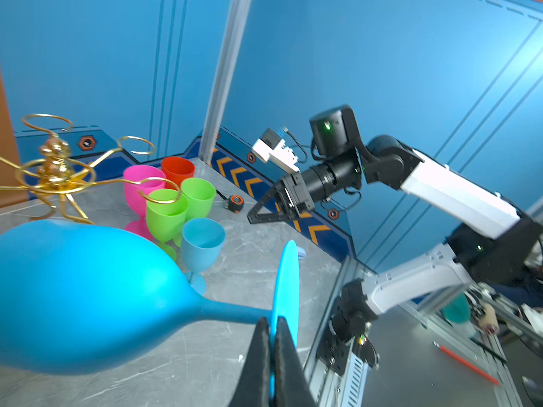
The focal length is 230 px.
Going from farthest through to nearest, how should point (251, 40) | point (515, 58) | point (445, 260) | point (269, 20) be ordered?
point (251, 40) > point (269, 20) > point (515, 58) > point (445, 260)

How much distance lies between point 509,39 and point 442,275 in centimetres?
52.3

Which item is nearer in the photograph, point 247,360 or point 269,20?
point 247,360

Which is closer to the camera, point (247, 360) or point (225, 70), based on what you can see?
point (247, 360)

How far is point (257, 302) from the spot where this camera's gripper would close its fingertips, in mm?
518

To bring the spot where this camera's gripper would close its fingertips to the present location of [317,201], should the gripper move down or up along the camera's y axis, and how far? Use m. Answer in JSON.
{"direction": "up", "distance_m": 0.053}

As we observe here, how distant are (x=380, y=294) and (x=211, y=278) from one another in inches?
15.57

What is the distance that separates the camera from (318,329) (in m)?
0.588

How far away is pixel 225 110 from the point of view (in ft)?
3.056

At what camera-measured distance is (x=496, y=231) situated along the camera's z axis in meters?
0.363

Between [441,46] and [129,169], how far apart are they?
80.4 centimetres

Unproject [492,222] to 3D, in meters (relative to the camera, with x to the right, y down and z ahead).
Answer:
(0.349, 0.027, 0.360)

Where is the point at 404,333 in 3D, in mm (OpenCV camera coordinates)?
(400, 365, 693)

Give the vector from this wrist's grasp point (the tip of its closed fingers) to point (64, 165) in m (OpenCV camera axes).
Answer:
(-0.230, -0.090, 0.160)

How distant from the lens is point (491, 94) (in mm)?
548

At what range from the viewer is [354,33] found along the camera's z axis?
639 mm

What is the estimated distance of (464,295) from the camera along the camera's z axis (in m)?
0.852

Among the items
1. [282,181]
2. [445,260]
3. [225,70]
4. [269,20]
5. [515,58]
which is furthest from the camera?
[225,70]

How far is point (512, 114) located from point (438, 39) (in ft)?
0.802

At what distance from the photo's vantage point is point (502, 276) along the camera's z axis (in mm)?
382

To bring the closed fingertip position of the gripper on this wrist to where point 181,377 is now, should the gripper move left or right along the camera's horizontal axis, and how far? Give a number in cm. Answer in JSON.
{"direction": "left", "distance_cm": 16.0}

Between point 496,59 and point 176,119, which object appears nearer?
point 496,59

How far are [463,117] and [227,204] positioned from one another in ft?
2.374

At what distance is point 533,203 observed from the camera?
0.578 m

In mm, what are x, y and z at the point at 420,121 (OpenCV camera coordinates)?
(416, -216, 633)

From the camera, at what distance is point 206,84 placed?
0.851m

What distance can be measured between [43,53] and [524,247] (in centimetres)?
92.3
